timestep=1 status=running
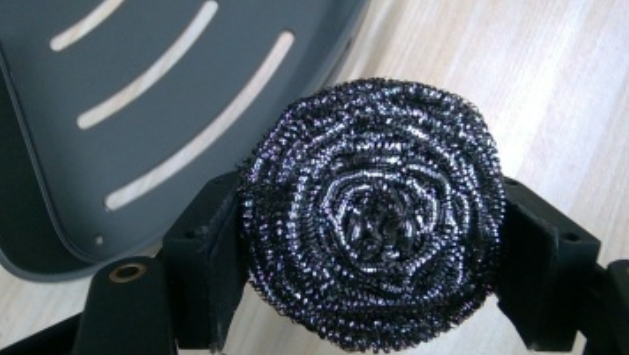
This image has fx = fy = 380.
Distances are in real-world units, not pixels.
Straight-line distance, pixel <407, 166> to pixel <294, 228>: 0.9 in.
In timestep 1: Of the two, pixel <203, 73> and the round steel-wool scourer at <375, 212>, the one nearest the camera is the round steel-wool scourer at <375, 212>.
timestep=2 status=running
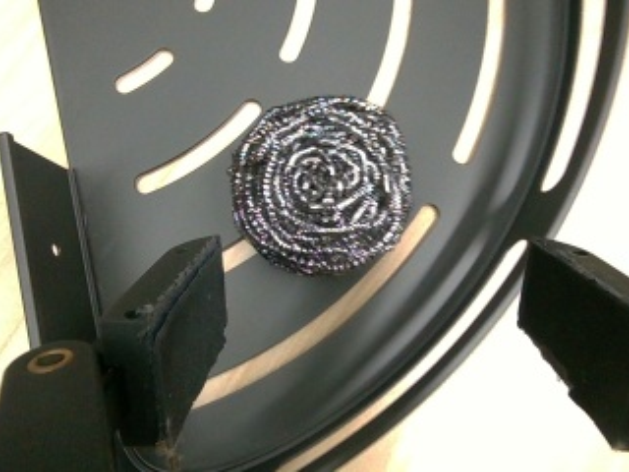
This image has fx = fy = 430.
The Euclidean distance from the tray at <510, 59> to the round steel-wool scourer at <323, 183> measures 4.3 in.
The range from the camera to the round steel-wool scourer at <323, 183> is 4.9 in.
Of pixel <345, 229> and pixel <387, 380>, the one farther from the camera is pixel <387, 380>.
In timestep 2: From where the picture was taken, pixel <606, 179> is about 6.7 in away.
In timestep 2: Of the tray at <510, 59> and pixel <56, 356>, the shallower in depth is pixel <56, 356>.
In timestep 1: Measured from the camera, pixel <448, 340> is 6.9 in away.
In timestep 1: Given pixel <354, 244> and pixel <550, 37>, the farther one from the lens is pixel <550, 37>.
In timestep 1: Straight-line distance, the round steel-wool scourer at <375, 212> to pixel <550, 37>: 7.1 in.
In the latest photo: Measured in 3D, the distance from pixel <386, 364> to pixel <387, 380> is 0.2 in.
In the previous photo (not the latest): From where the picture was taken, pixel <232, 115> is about 7.1 in away.
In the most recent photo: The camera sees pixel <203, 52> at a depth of 6.8 in.
